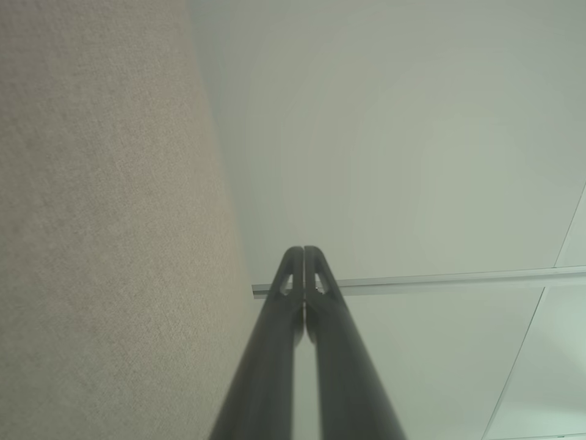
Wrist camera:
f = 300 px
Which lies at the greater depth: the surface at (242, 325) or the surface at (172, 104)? surface at (242, 325)
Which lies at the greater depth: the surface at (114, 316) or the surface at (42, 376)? surface at (114, 316)
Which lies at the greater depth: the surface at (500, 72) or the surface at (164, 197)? surface at (500, 72)
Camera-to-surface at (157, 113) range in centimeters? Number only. 26.2
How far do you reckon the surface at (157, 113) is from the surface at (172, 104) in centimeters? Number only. 3.5
